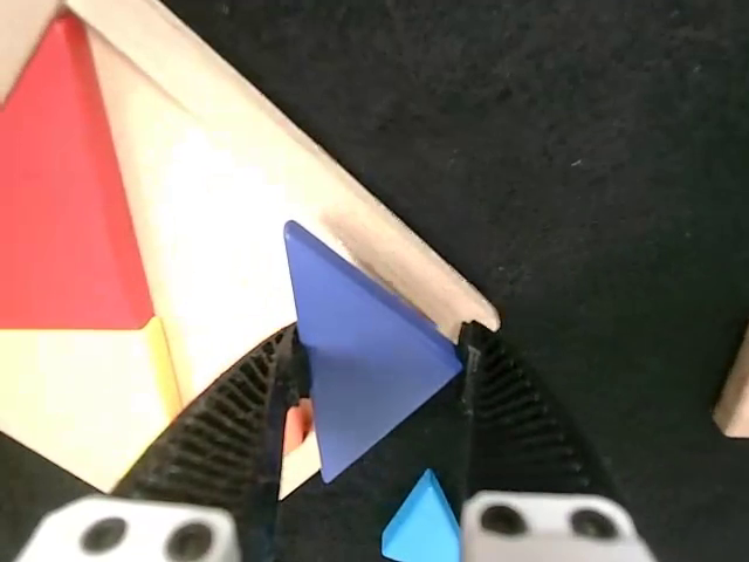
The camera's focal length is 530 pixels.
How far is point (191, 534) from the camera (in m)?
0.075
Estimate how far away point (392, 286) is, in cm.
13.5
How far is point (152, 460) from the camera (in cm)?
8.8
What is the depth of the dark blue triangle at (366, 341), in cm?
12.5
